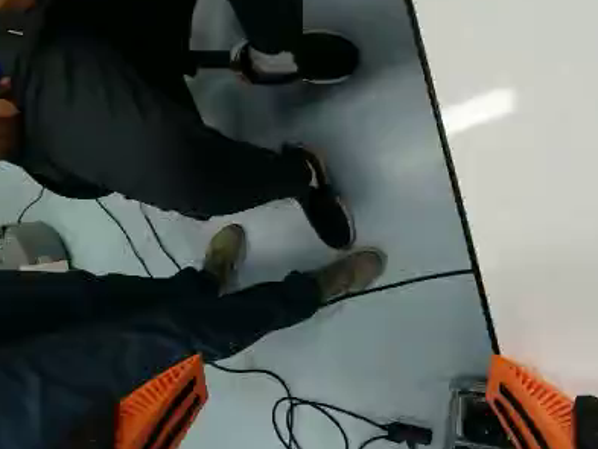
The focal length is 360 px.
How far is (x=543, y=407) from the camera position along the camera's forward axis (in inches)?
4.62

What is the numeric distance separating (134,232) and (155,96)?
93.0 centimetres

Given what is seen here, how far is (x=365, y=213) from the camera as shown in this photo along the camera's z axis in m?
0.975

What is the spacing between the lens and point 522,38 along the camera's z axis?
14.5cm

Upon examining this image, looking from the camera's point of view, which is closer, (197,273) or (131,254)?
(197,273)

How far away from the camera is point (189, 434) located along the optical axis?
1.359 metres

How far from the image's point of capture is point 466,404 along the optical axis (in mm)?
782

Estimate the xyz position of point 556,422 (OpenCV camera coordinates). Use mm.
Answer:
(91, 69, 110)

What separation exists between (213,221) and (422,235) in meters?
0.647

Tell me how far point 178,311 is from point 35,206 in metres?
1.235

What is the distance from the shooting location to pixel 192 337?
2.126 ft

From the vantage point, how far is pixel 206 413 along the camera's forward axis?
1308 millimetres

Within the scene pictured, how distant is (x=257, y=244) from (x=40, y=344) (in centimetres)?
66.4

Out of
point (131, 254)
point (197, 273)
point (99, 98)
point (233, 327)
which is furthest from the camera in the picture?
point (131, 254)

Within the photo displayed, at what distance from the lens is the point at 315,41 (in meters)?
0.883

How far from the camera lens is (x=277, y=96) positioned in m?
1.061

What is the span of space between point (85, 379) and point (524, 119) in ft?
1.956

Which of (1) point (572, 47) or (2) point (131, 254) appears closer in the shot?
(1) point (572, 47)

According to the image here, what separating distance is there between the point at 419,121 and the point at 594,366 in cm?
84.0

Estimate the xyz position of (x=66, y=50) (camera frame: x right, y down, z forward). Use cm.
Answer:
(-28.5, -21.0, 52.3)

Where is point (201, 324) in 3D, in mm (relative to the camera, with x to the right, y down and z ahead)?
(-176, 185, 669)

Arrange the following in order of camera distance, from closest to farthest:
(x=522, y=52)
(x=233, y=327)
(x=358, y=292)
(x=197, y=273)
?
(x=522, y=52) < (x=233, y=327) < (x=358, y=292) < (x=197, y=273)

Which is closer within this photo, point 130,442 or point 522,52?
point 130,442
